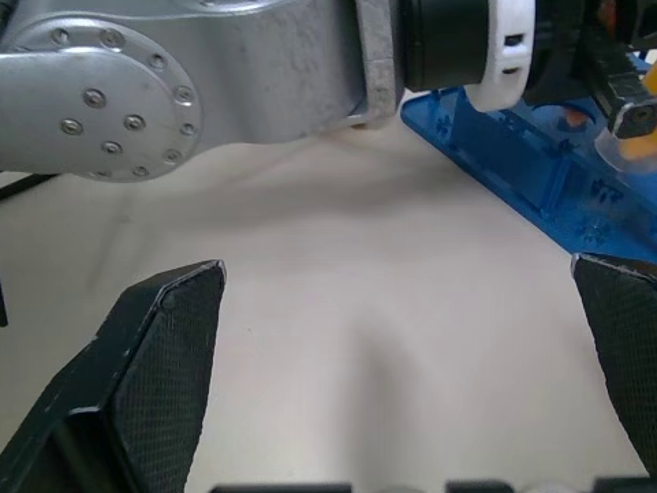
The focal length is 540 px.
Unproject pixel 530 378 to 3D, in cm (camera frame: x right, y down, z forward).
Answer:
(7.1, 4.6, 18.3)

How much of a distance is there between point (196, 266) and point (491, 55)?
0.353 feet

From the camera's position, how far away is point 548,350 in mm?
192

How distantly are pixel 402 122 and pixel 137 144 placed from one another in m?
0.19

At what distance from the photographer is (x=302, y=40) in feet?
0.48

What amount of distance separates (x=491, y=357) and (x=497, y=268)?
4.8 centimetres

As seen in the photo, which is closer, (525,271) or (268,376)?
(268,376)

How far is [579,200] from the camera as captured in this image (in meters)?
0.22

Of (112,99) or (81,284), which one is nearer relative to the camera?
(112,99)

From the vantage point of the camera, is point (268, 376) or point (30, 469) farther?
point (268, 376)

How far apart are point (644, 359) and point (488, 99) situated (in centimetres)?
11.4

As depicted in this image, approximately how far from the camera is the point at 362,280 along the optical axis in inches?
8.53

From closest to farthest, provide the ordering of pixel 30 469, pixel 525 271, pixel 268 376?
pixel 30 469
pixel 268 376
pixel 525 271

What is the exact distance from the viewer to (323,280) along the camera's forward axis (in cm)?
21.6

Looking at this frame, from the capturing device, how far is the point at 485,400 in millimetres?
176

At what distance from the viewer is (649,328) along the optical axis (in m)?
0.07

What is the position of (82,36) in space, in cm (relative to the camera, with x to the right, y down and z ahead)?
(-6.1, -5.3, 14.0)

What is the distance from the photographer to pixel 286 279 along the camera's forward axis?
216mm

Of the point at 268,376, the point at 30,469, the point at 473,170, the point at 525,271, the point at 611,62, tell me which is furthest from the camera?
the point at 473,170

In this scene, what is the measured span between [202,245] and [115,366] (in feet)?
0.56

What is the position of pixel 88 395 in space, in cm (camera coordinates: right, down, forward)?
(-2.7, 1.7, 6.1)

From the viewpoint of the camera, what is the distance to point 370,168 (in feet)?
0.91

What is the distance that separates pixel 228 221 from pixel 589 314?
17.6cm
